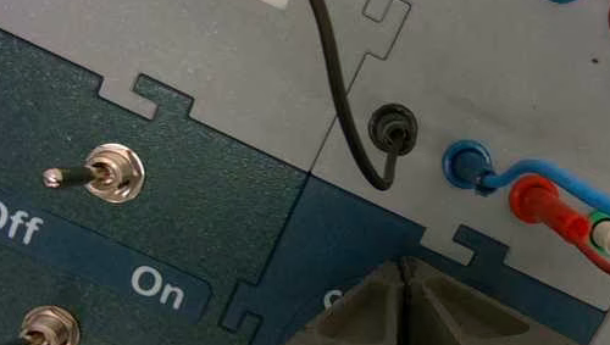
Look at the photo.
Find the distance between point column 378, row 142 and the camera. Answer in a sentence.
It's 14.3 centimeters away.
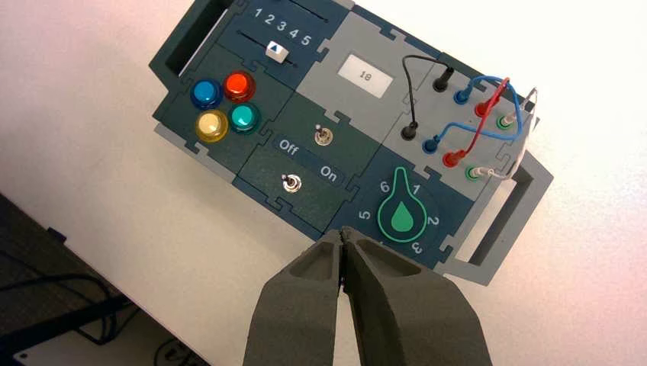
Find the distance between point column 268, row 176 and the camera. Answer in a sentence.
It's 30.9 centimeters away.
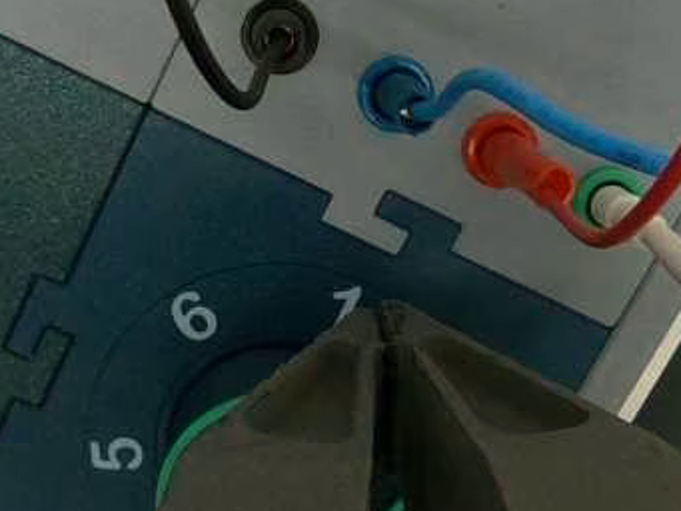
Find the distance between point column 458, row 462 and the camera. Answer in a sentence.
It's 9.2 centimeters away.
